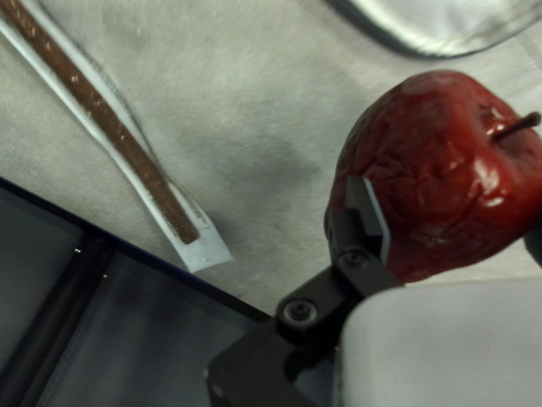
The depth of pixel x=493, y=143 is 13.6cm.
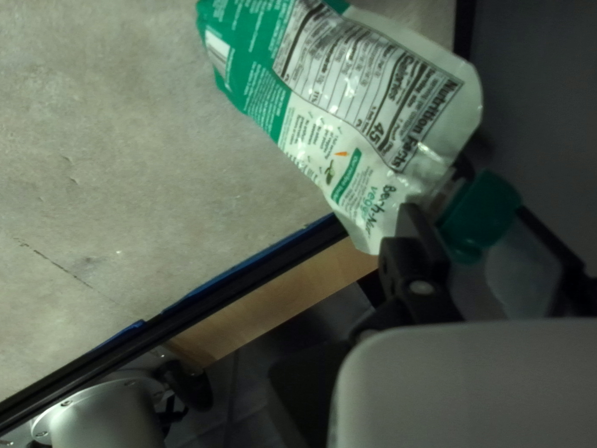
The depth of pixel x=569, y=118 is 28.9cm.
